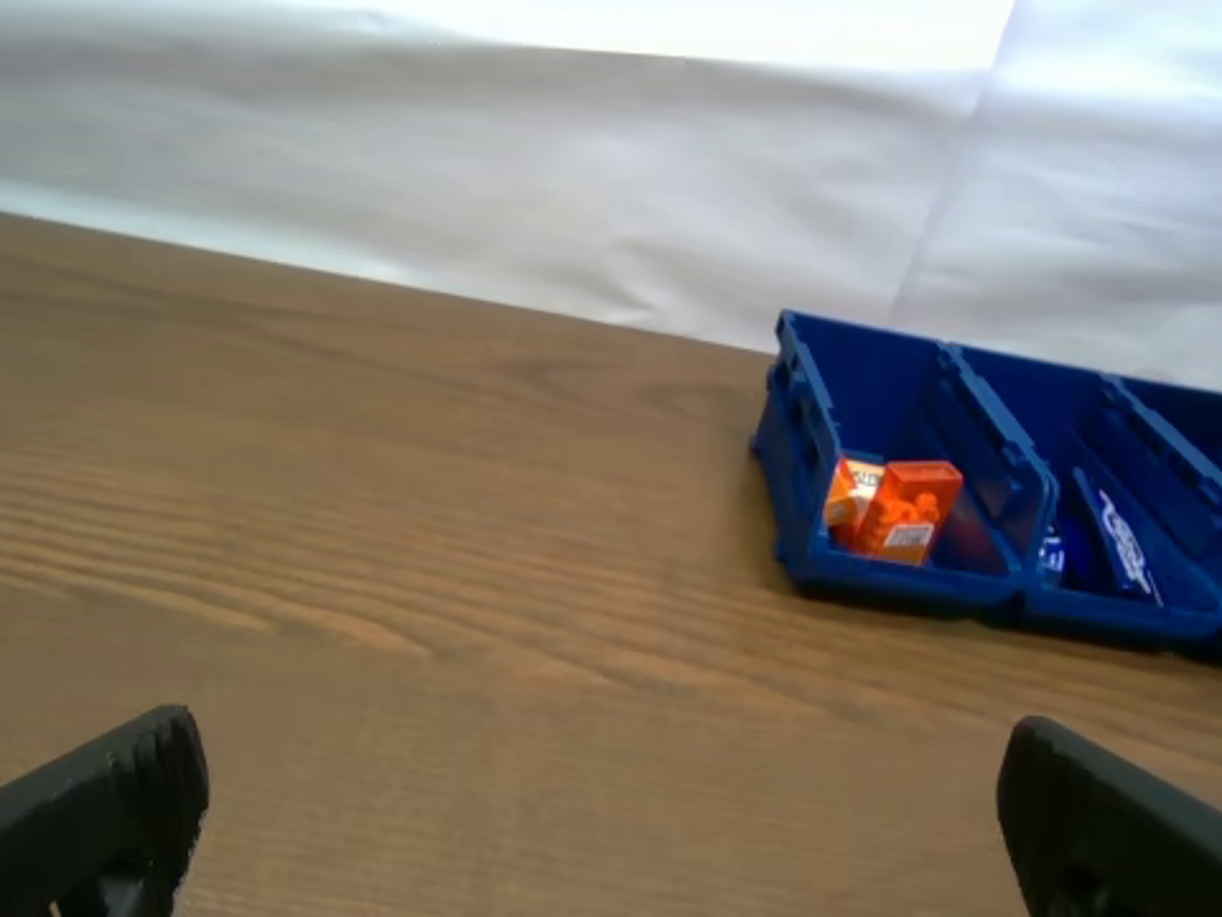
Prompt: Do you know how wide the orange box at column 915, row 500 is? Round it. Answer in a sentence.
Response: I'd put it at 4 centimeters.

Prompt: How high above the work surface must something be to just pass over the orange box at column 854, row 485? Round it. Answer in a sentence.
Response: Its top is 6 centimeters up.

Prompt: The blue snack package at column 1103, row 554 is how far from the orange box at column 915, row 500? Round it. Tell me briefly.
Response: Estimated: 12 centimeters.

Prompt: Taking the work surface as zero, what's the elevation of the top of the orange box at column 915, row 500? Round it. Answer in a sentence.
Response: Its top is 7 centimeters up.

